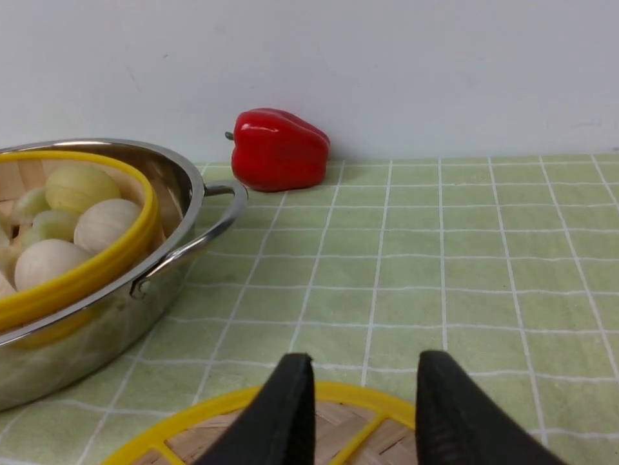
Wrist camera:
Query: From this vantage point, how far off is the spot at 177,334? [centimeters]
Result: About 38.2 cm
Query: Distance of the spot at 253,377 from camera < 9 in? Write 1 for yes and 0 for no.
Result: 0
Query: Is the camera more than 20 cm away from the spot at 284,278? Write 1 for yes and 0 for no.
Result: 1
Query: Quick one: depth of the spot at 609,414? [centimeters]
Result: About 27.6 cm
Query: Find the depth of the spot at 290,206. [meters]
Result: About 0.527 m
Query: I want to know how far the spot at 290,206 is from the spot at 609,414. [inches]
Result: About 12.6 in
